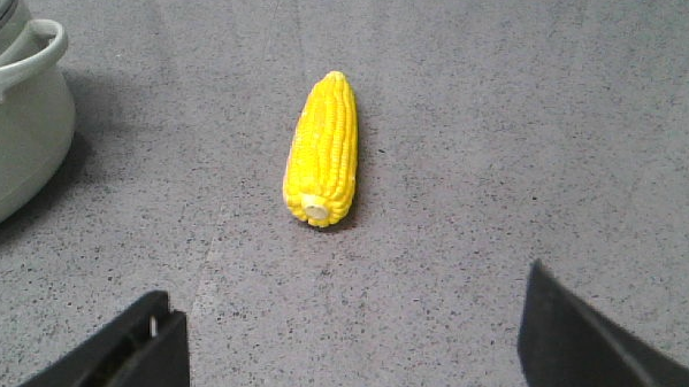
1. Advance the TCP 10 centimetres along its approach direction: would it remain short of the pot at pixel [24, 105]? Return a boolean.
True
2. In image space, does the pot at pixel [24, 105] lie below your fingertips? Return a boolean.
False.
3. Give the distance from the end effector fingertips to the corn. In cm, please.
29.5 centimetres in a straight line.
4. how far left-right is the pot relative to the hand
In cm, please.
From here, 22.2 centimetres to the left.
